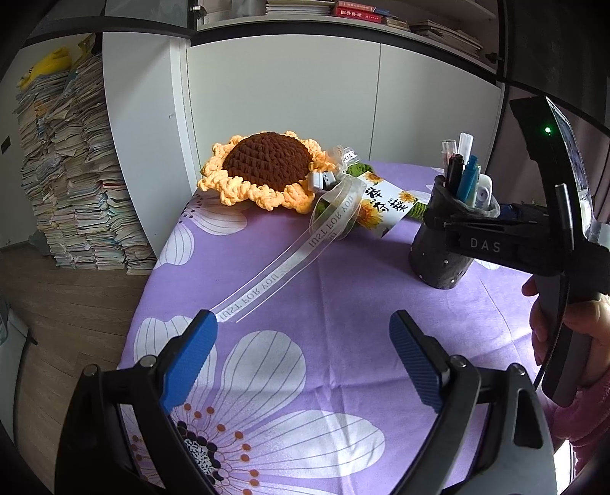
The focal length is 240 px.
What's the depth of the spot at pixel <229, 107> in this frame?
Answer:
523 millimeters
Is the spot at pixel <362, 444> farther from the camera than the spot at pixel <483, 134>, or is it the other way around?
Answer:
The spot at pixel <483, 134>
Let me know the depth of the spot at pixel <225, 219>.
Answer:
296 millimeters
What is the distance between the spot at pixel <159, 175> and the spot at pixel <201, 425>, measured point to point?
Answer:
657 millimeters
What depth would a depth sensor at the camera report for the spot at pixel <185, 200>?
Answer:
626 millimeters
what is distance of the spot at pixel <201, 425> to the camera
Answer:
115 millimeters
If you measured straight from the spot at pixel <185, 200> to the spot at pixel <229, 107> with a ruler, what would you get?
Answer:
301 millimeters
